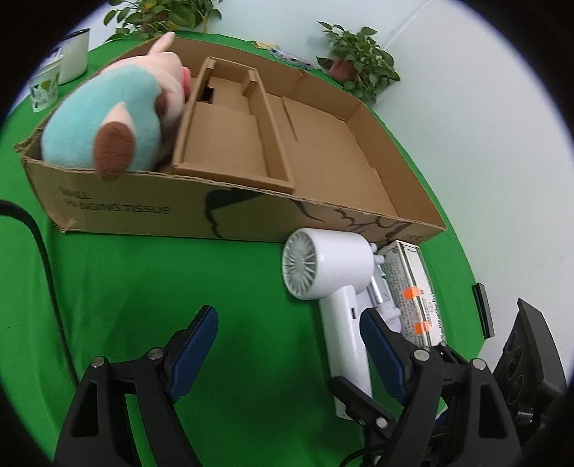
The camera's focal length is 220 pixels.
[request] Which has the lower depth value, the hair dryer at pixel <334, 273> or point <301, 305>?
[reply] It looks like the hair dryer at pixel <334, 273> is nearer.
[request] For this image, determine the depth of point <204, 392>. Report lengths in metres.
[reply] Looks like 0.112 metres.
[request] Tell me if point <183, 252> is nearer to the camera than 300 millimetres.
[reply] Yes.
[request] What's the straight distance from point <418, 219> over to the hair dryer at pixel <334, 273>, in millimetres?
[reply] I'd say 232 millimetres.
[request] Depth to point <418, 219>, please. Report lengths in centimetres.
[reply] 29.8 centimetres, roughly.
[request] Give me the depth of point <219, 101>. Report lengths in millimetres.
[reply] 213 millimetres or so.
